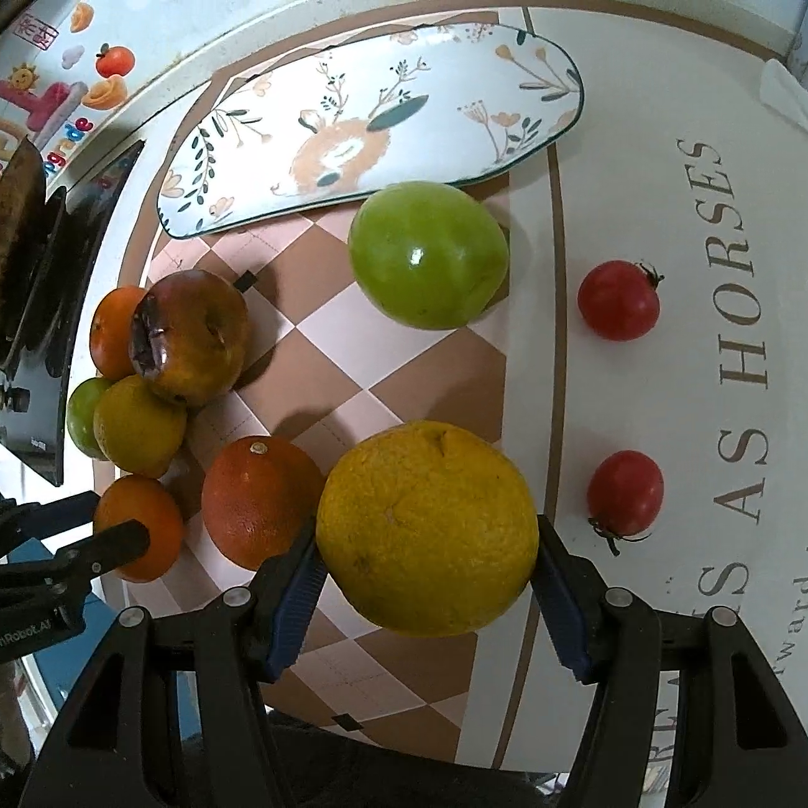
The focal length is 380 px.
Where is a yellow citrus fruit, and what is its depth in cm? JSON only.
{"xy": [426, 529], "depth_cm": 8.0}
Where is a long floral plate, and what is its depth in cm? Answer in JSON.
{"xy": [367, 125], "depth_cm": 17.1}
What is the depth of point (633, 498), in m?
0.115
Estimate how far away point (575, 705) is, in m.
0.134
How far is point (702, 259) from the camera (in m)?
0.131
